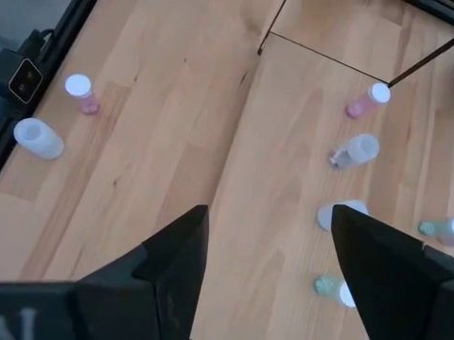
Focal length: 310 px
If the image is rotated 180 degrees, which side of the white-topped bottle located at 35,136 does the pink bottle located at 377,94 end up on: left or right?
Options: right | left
left
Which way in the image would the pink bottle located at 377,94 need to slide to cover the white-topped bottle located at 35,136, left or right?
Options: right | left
left
